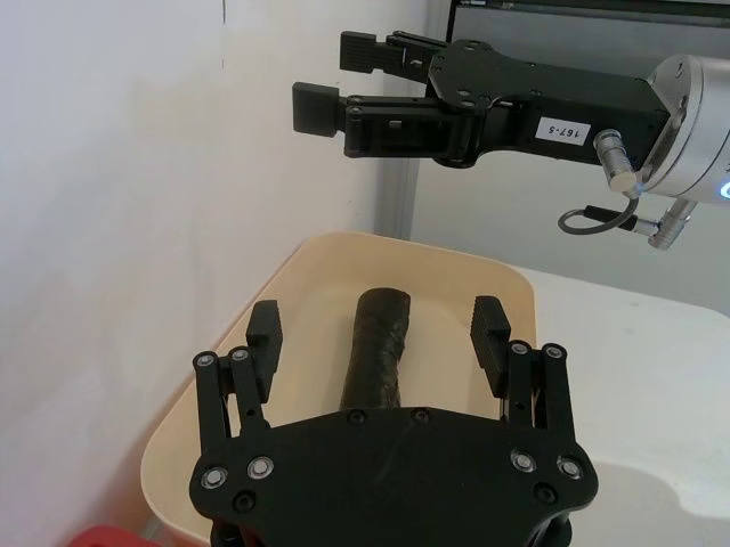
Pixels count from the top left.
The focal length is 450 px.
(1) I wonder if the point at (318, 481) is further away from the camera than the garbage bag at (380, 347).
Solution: no
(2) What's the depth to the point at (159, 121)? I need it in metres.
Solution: Approximately 0.243 metres.
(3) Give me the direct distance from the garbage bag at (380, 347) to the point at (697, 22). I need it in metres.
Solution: ~0.815 metres
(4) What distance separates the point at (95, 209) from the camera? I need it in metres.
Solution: That's 0.215 metres.
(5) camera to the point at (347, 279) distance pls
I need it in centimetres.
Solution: Estimated at 54.9 centimetres.
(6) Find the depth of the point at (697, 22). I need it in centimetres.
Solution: About 76.3 centimetres.
